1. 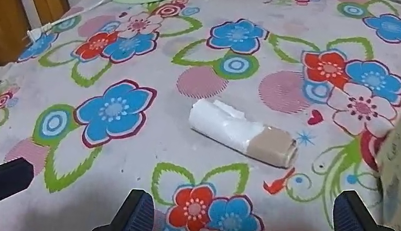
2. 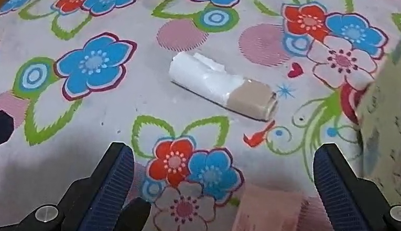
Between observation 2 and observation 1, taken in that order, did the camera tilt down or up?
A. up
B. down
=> A
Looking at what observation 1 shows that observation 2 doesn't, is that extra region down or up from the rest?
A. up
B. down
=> A
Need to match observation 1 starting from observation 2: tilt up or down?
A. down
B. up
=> B
